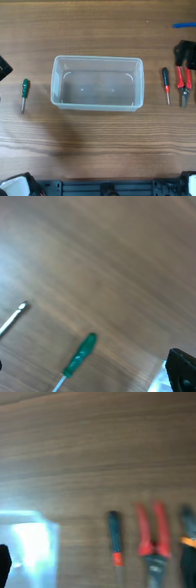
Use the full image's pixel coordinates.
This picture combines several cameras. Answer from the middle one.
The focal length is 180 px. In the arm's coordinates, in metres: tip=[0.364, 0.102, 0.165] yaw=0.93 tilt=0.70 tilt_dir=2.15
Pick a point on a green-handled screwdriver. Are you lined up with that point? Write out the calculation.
Green-handled screwdriver: pixel (80, 355)
Spot straight below the gripper: (51, 338)
Error right in the image: about 0.042 m
Error up in the image: about -0.025 m
Image right, in the arm's axes = (cos(yaw), sin(yaw)) = (cos(0.93), sin(0.93)) = (0.598, 0.802)
Image up, in the arm's axes = (-sin(yaw), cos(yaw)) = (-0.802, 0.598)
Move = error right * image right + error up * image up = 0.042 * (0.598, 0.802) + (-0.025) * (-0.802, 0.598) = (0.045, 0.019) m
Goal = tip + move = (0.364, 0.102) + (0.045, 0.019) = (0.409, 0.121) m
Distance to move = sqrt(0.045^2 + 0.019^2) = 0.049 m
Lined up (within 0.02 m)? 0.049 >= 0.02, so no
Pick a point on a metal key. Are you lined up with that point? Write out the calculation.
Metal key: pixel (8, 325)
Spot straight below the gripper: (51, 338)
Error right in the image: about -0.061 m
Error up in the image: about 0.018 m
Image right, in the arm's axes = (cos(yaw), sin(yaw)) = (cos(0.93), sin(0.93)) = (0.598, 0.802)
Image up, in the arm's axes = (-sin(yaw), cos(yaw)) = (-0.802, 0.598)
Move = error right * image right + error up * image up = -0.061 * (0.598, 0.802) + 0.018 * (-0.802, 0.598) = (-0.051, -0.038) m
Goal = tip + move = (0.364, 0.102) + (-0.051, -0.038) = (0.313, 0.064) m
Distance to move = sqrt((-0.051)^2 + (-0.038)^2) = 0.064 m
Lined up (within 0.02 m)? 0.064 >= 0.02, so no
